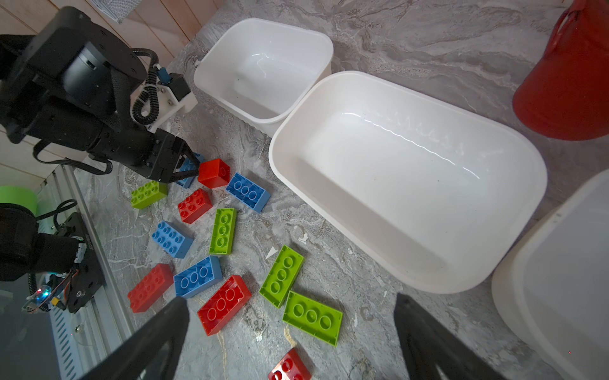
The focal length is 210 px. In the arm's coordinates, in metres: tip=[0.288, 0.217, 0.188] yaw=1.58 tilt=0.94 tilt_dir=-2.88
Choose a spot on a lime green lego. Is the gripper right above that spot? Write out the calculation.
Lime green lego: pixel (307, 314)
Where the gripper would land: (343, 299)
Offset right in the image ≈ -0.039 m
Offset up in the image ≈ -0.015 m
Image right, in the arm's axes = (cos(yaw), sin(yaw)) = (cos(1.58), sin(1.58)) = (-0.009, 1.000)
Image up, in the arm's axes = (-sin(yaw), cos(yaw)) = (-1.000, -0.009)
Move = offset right × image right + offset up × image up = -0.039 × (-0.009, 1.000) + (-0.015) × (-1.000, -0.009) = (0.015, -0.039) m
Target = tip + move = (0.288, 0.217) + (0.015, -0.039) = (0.303, 0.178) m
Length of the move = √(0.015² + (-0.039)²) = 0.042 m
Lined up (within 0.02 m)? 0.042 ≥ 0.02, so no
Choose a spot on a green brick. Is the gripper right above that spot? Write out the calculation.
Green brick: pixel (276, 287)
Where the gripper would land: (343, 299)
Offset right in the image ≈ -0.081 m
Offset up in the image ≈ 0.013 m
Image right, in the arm's axes = (cos(yaw), sin(yaw)) = (cos(1.58), sin(1.58)) = (-0.009, 1.000)
Image up, in the arm's axes = (-sin(yaw), cos(yaw)) = (-1.000, -0.009)
Move = offset right × image right + offset up × image up = -0.081 × (-0.009, 1.000) + 0.013 × (-1.000, -0.009) = (-0.012, -0.081) m
Target = tip + move = (0.288, 0.217) + (-0.012, -0.081) = (0.276, 0.136) m
Length of the move = √((-0.012)² + (-0.081)²) = 0.082 m
Lined up (within 0.02 m)? 0.082 ≥ 0.02, so no
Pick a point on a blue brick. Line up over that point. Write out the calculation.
Blue brick: pixel (193, 280)
Where the gripper would land: (343, 299)
Offset right in the image ≈ -0.204 m
Offset up in the image ≈ 0.020 m
Image right, in the arm's axes = (cos(yaw), sin(yaw)) = (cos(1.58), sin(1.58)) = (-0.009, 1.000)
Image up, in the arm's axes = (-sin(yaw), cos(yaw)) = (-1.000, -0.009)
Move = offset right × image right + offset up × image up = -0.204 × (-0.009, 1.000) + 0.020 × (-1.000, -0.009) = (-0.018, -0.204) m
Target = tip + move = (0.288, 0.217) + (-0.018, -0.204) = (0.270, 0.013) m
Length of the move = √((-0.018)² + (-0.204)²) = 0.205 m
Already lined up (within 0.02 m)? 0.205 ≥ 0.02, so no
